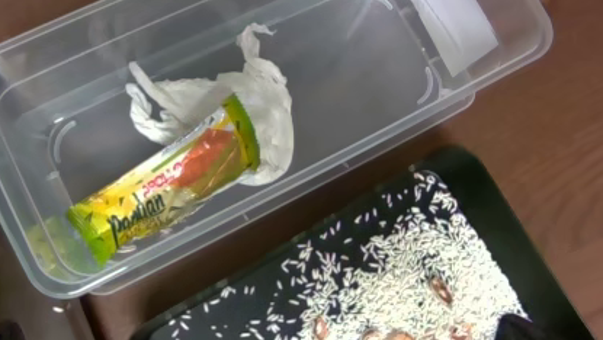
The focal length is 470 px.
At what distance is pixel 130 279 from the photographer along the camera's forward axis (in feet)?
1.000

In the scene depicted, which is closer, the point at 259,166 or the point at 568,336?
the point at 259,166

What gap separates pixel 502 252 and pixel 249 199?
19.7 centimetres

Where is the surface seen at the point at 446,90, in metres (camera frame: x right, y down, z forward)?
(0.112, -0.061, 0.385)

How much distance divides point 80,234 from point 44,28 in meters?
0.129

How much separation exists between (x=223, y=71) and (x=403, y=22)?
0.152 metres

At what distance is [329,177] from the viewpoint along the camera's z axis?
35.4 cm

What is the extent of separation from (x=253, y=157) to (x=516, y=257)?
0.694 feet

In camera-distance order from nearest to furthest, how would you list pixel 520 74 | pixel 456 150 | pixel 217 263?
pixel 217 263 < pixel 456 150 < pixel 520 74

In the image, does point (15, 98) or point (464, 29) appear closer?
point (15, 98)

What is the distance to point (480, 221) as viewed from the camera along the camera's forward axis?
0.367 metres

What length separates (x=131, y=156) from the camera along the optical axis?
1.067ft

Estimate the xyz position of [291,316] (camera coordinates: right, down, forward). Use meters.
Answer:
(-0.008, 0.102, 0.327)

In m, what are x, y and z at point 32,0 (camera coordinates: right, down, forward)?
(-0.203, -0.128, 0.339)

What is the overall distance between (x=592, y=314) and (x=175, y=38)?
37.0cm

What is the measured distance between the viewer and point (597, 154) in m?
0.408

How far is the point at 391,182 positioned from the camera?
362 mm

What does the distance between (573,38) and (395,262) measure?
252 mm

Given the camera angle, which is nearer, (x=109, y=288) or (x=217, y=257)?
(x=109, y=288)

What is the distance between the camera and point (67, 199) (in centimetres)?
30.8

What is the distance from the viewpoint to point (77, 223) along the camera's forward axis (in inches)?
11.42

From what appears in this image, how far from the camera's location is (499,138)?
0.392m

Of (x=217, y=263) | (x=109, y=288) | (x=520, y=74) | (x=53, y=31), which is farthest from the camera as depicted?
(x=520, y=74)
